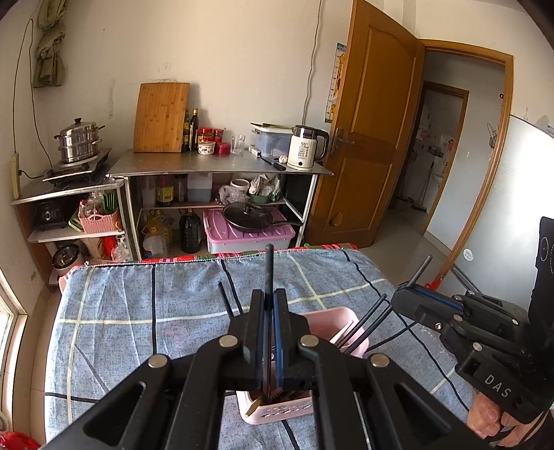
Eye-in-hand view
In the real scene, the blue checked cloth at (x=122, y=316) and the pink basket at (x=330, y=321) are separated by 0.35 m, point to point.
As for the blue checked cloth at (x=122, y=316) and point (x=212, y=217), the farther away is point (x=212, y=217).
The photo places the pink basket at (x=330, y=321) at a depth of 0.27 m.
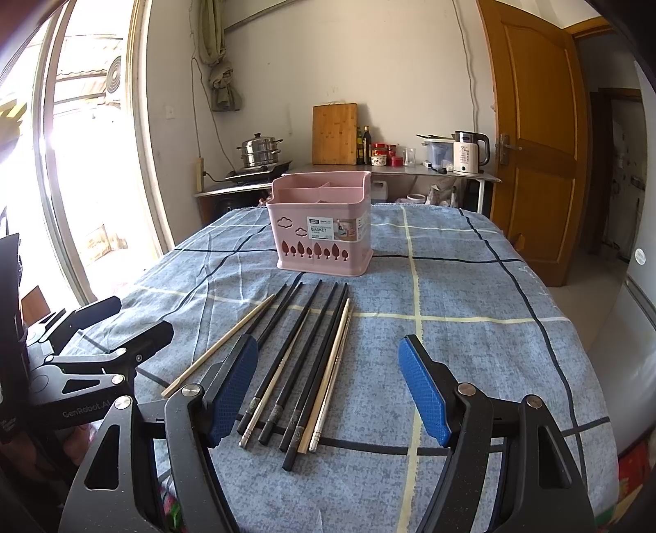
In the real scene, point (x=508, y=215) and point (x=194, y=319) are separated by 1.60 m, point to point.
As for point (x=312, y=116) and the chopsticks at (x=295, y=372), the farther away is point (x=312, y=116).
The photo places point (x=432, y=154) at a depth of 1.28 m.
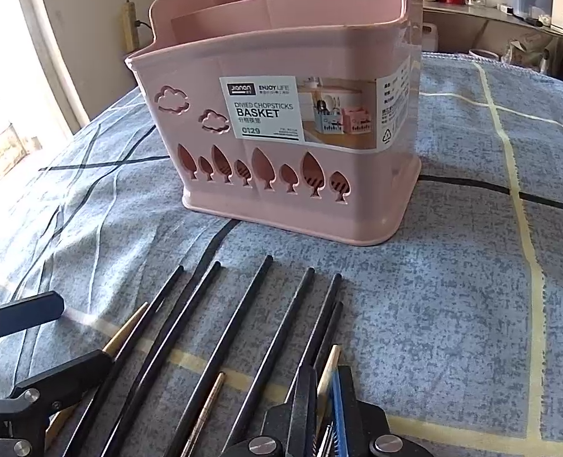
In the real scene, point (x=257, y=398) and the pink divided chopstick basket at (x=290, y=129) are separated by 0.11 m, point to point.
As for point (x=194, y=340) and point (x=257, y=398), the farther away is point (x=194, y=340).
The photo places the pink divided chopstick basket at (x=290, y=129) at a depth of 0.15 m.
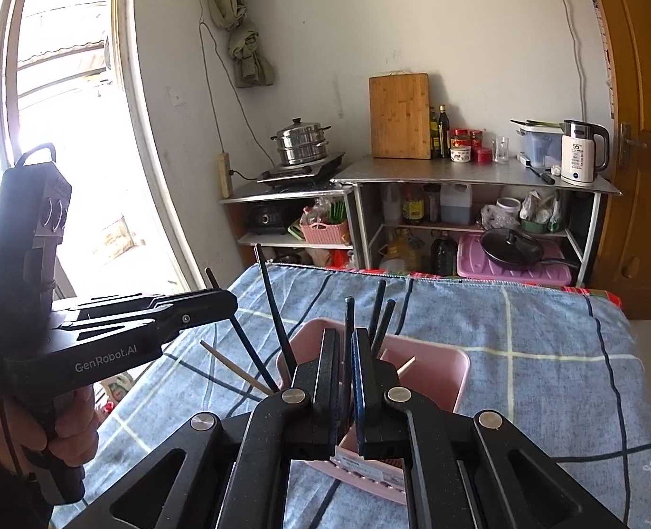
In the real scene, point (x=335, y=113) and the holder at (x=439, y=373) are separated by 1.53 m, point to point.
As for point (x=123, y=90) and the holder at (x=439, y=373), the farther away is point (x=123, y=90).
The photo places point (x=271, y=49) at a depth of 1.34 m.
